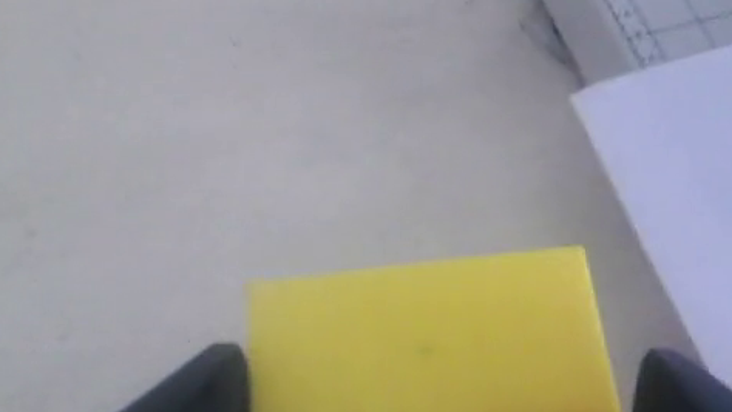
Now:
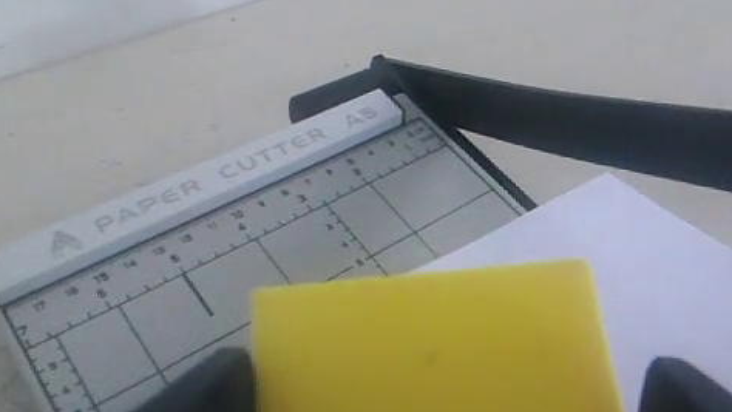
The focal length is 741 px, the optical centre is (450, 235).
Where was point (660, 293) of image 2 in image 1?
out of view
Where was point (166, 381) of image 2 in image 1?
[704, 28]
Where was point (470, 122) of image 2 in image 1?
out of view
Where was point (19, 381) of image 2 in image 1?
[533, 18]
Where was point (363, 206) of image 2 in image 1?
out of view
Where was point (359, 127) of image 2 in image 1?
out of view
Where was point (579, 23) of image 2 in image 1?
out of view
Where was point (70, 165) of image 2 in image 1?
out of view
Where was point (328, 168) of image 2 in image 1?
out of view
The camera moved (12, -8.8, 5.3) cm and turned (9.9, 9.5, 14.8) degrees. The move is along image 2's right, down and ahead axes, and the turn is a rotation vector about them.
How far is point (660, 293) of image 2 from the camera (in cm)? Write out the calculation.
Match in image 1: out of view, so can't triangulate
Estimated depth: about 27.7 cm
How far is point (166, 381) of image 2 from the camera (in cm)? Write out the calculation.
Match in image 1: (704, 28)
Lens distortion: small
With the camera's turn undone = (704, 28) rotated by (-9.9, -9.5, -14.8) degrees = (527, 127)
Parallax in x = 527 - 166 = 361 px
Pixels from centre = 527 - 450 = 77 px
Depth = (focal length * move right - pixels from centre * move ahead) / parallax = (741 * 12 - 77 * 5.3) / 361 = (8892 - 408.1) / 361 = 8483.9 / 361 = 23.5 cm
